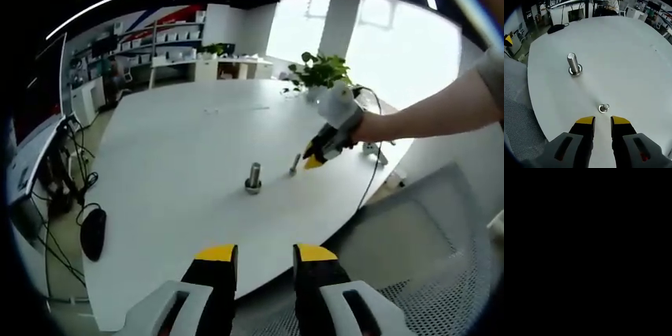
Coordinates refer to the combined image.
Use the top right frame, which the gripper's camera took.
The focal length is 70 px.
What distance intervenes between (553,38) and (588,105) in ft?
1.197

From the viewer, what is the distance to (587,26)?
0.332 meters

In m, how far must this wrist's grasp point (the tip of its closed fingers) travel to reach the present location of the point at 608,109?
0.048

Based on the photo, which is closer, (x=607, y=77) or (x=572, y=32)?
(x=607, y=77)

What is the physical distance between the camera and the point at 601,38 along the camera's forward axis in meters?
0.274

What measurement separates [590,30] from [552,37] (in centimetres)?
20.6

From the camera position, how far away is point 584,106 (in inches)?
6.87

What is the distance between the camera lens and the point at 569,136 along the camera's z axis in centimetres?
5.5

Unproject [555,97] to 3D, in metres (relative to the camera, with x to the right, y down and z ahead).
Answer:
(-0.091, 0.035, 0.187)

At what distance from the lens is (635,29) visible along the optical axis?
34.4 centimetres

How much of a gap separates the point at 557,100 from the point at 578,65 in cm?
11.3

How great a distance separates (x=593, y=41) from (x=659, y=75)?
1.016 feet

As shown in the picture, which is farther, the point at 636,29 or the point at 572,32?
the point at 636,29

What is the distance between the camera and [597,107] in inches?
6.76

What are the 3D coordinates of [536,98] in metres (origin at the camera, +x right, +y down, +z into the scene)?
(-0.164, 0.045, 0.188)

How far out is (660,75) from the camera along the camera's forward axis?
0.195 meters

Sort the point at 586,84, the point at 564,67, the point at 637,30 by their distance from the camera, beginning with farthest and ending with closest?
the point at 637,30
the point at 564,67
the point at 586,84

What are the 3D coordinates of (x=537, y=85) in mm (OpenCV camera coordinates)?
(-170, 5, 205)

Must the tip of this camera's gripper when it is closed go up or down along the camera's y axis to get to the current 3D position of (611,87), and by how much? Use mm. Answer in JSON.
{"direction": "up", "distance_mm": 48}

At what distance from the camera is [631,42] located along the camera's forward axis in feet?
0.881

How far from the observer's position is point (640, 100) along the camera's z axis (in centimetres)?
16.8

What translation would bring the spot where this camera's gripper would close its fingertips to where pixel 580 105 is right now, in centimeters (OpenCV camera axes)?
(-5.0, -0.4, 5.2)

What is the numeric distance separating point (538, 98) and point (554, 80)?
0.078 meters

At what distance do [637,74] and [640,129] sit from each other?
17.3 centimetres

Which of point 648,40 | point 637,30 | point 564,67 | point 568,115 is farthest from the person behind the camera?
point 637,30

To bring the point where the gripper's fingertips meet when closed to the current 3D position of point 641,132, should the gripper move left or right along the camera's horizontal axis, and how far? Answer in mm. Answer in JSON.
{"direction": "right", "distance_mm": 108}

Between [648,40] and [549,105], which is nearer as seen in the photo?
[549,105]
